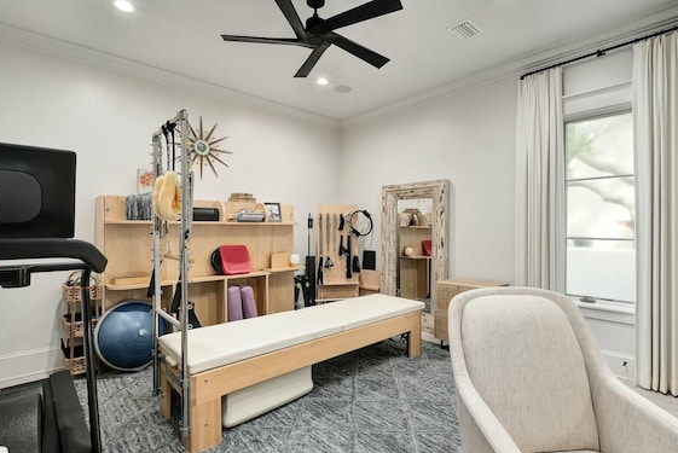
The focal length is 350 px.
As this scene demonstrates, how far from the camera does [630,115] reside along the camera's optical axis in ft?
10.4

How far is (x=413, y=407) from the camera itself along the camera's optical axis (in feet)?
8.38

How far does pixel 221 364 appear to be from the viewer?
2.10 m

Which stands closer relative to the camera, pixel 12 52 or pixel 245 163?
pixel 12 52

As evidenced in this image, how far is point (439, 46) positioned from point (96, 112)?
11.2 feet

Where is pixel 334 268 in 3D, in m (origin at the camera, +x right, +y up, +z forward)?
(-0.07, -0.60, 4.99)

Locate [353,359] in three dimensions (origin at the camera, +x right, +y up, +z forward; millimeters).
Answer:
(144, -1328, 3496)

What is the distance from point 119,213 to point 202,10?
1.99 metres

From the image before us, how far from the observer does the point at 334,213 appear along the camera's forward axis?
16.6 ft

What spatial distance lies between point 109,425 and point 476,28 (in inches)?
163

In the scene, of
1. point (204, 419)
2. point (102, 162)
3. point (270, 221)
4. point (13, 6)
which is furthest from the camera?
point (270, 221)

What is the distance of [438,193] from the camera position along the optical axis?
4.37 meters

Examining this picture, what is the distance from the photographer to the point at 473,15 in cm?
289

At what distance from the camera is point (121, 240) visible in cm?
347

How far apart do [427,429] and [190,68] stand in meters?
4.05

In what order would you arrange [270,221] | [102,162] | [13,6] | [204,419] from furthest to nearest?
[270,221] > [102,162] > [13,6] > [204,419]

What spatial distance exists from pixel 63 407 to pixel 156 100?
10.1 ft

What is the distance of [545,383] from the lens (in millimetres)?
1449

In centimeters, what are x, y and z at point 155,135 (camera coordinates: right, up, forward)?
(-134, 66, 257)

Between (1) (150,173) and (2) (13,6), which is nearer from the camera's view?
(2) (13,6)

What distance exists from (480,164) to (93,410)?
4.02 meters

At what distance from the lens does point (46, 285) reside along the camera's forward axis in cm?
319

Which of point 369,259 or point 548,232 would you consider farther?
point 369,259
